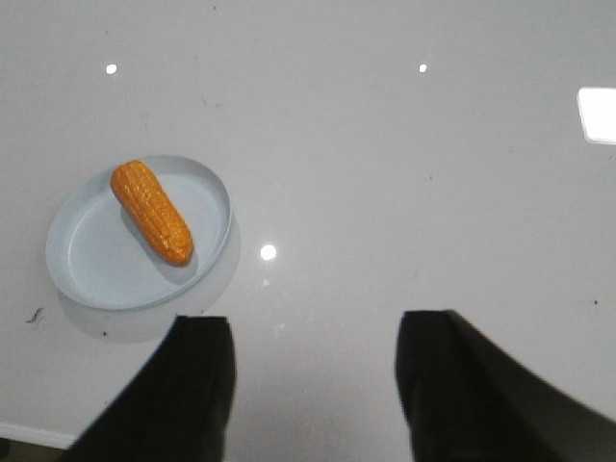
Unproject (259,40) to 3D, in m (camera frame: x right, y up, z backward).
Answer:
(-0.065, 0.254, -0.677)

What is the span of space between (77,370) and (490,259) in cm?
38.1

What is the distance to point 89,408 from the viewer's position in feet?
1.289

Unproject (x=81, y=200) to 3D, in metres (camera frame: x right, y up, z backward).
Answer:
(-0.239, 0.021, -0.510)

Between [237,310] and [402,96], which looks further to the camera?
[402,96]

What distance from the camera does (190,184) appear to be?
52.7 cm

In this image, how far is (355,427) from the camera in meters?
0.367

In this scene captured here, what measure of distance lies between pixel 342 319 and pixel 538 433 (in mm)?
352

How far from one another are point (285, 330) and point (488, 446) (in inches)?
13.69

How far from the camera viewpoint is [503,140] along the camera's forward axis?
20.78 inches

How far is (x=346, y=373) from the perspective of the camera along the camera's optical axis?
39.1 cm

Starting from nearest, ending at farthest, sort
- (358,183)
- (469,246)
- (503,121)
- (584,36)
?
1. (469,246)
2. (358,183)
3. (503,121)
4. (584,36)

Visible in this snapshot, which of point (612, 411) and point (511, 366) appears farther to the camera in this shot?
point (612, 411)

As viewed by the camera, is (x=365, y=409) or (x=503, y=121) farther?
(x=503, y=121)

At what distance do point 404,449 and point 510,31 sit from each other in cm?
54.7

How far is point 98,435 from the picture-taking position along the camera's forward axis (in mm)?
74

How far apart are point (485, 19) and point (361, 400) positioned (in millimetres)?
545

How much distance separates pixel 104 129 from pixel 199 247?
0.769 feet

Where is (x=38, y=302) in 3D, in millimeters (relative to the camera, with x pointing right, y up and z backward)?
(-255, -79, -457)

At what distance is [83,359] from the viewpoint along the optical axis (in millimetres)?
419

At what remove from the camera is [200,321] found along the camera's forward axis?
109 millimetres

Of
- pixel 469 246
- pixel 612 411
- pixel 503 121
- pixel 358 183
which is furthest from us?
pixel 503 121

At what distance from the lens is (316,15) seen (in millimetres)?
700
